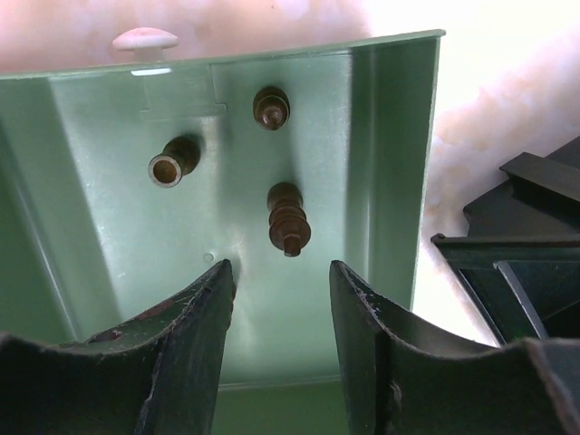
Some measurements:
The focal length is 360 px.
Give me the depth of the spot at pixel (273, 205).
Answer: 168 millimeters
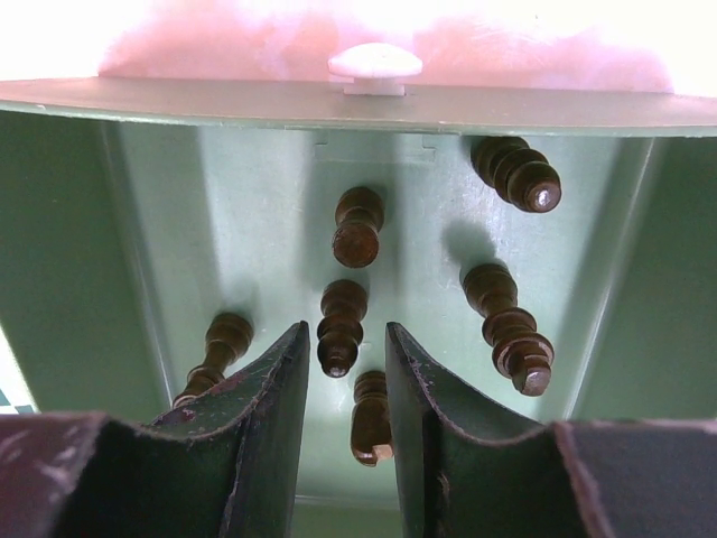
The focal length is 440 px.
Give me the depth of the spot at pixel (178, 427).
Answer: 65 millimeters
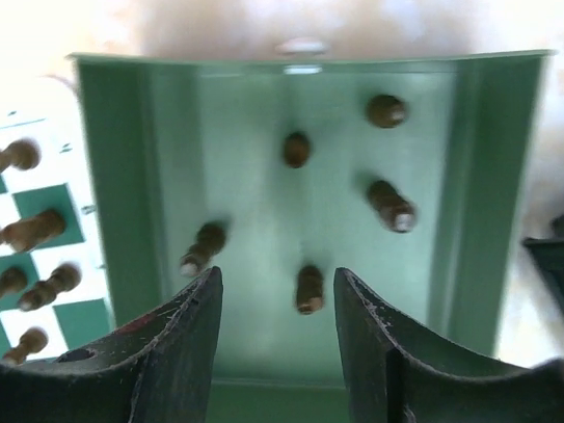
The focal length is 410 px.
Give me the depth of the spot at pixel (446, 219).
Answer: 226 millimeters
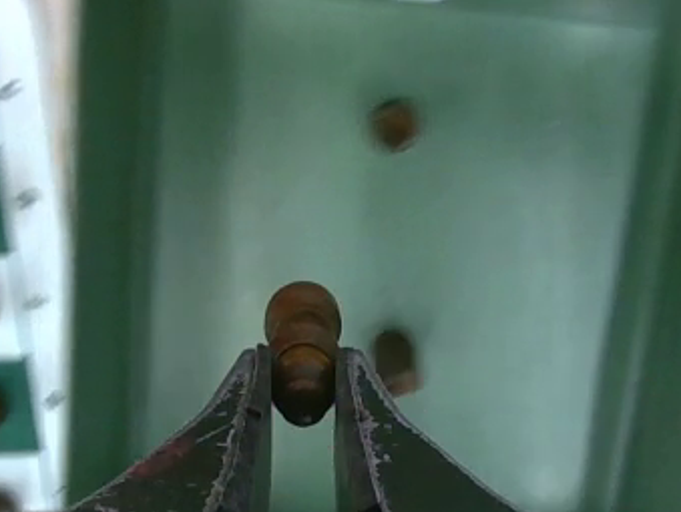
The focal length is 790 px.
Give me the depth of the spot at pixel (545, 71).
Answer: 258 millimeters
